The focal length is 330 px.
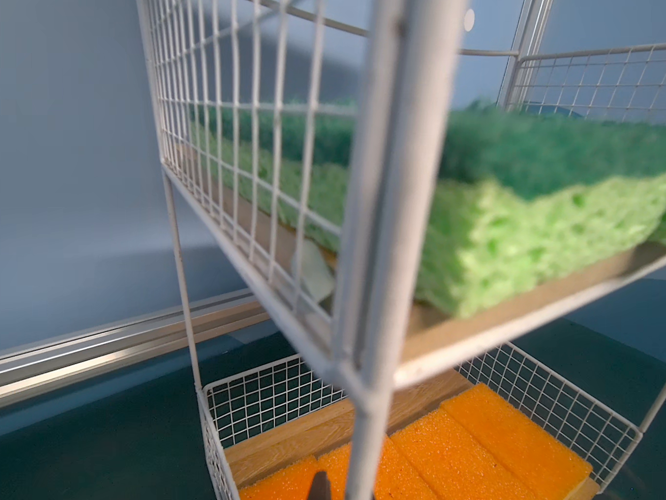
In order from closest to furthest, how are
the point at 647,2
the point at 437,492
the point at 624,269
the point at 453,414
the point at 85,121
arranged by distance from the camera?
the point at 624,269, the point at 437,492, the point at 85,121, the point at 453,414, the point at 647,2

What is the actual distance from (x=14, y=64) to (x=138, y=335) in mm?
210

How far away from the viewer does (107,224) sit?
0.979ft

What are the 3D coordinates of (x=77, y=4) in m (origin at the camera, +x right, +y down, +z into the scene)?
(-0.185, -0.166, 0.256)

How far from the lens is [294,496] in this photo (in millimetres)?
235

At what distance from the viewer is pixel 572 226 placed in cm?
7.3

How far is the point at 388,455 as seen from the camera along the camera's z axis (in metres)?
0.269

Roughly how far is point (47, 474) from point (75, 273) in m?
0.152

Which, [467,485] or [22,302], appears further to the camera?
[22,302]

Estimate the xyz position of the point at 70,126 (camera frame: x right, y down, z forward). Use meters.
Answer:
(-0.208, -0.090, 0.270)

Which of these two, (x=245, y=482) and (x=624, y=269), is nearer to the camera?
(x=624, y=269)

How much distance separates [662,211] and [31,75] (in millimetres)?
368

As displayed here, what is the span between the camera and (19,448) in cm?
25.4

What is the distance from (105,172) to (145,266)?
85 mm

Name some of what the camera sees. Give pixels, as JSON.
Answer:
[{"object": "shelf", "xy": [381, 226]}]

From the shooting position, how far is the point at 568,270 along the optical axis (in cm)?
7.6

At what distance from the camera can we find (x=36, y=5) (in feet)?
0.796

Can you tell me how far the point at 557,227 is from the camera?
0.069 meters
